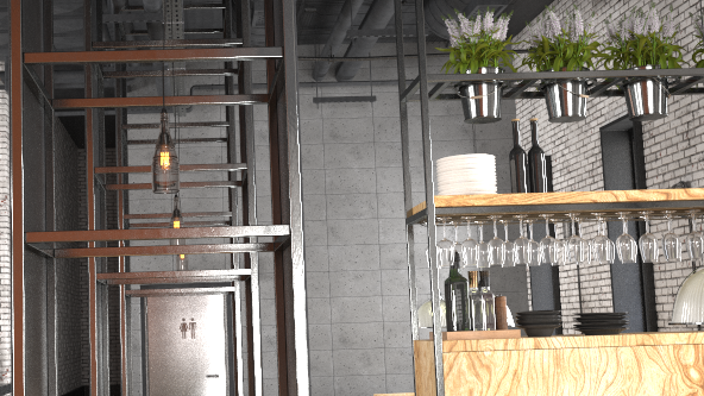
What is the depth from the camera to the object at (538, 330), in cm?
599.1
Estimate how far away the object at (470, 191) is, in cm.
607.4
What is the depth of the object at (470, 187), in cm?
607.7
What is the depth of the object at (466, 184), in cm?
608.0
